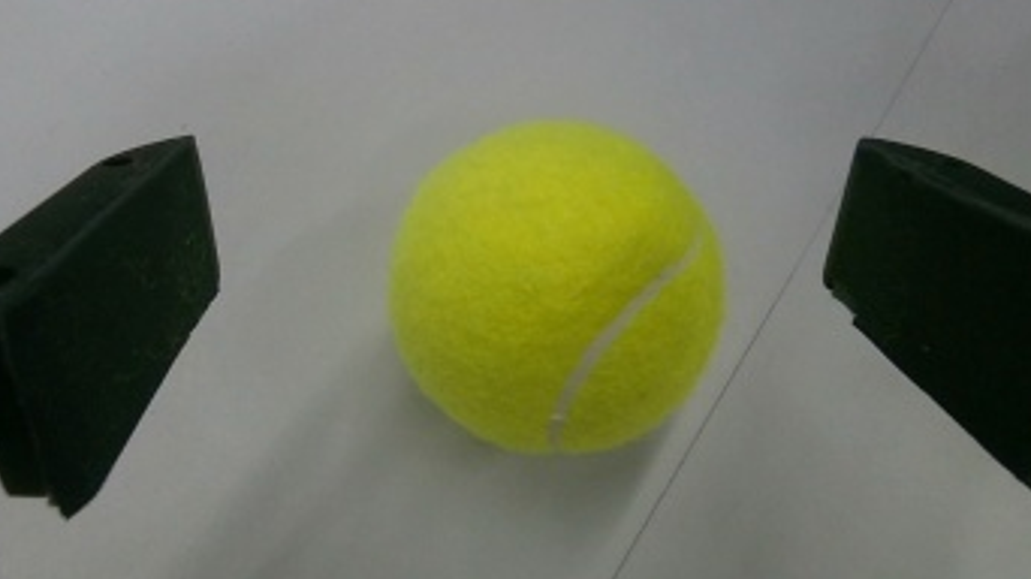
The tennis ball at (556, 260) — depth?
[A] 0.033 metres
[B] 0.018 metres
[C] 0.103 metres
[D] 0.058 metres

C

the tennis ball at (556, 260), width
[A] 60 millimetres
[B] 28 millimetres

A

